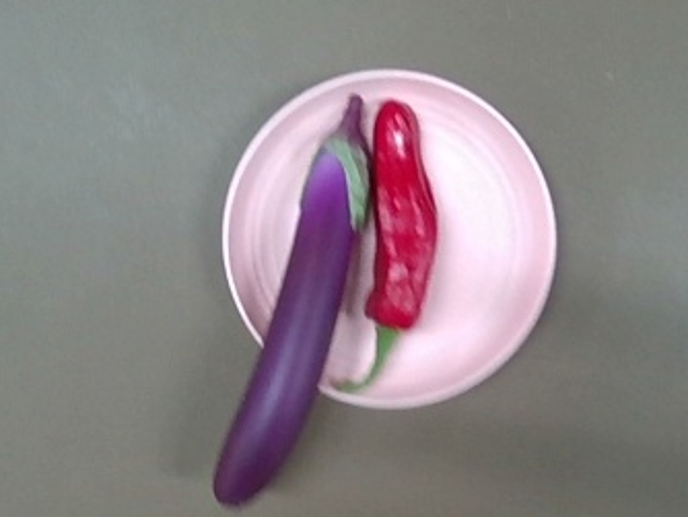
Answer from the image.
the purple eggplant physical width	0.034 m
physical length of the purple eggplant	0.227 m
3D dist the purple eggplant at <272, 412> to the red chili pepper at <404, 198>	0.144 m
